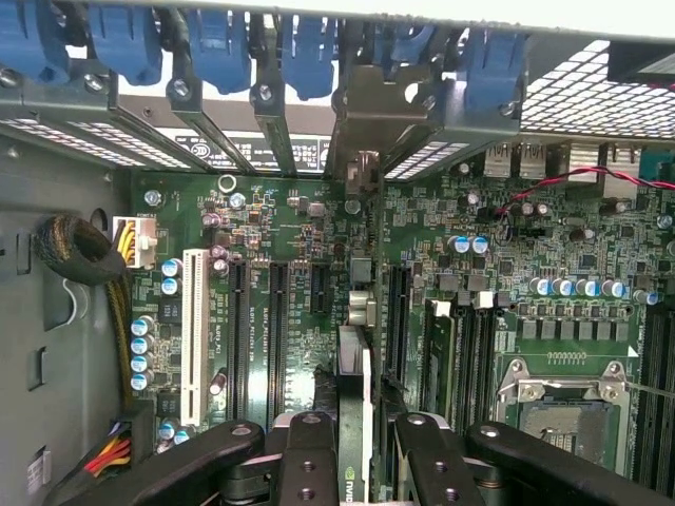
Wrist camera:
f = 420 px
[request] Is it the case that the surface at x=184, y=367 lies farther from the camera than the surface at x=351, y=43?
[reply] Yep
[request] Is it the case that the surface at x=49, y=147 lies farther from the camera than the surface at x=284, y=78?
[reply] Yep
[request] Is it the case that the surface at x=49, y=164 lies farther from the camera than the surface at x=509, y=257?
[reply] Nope
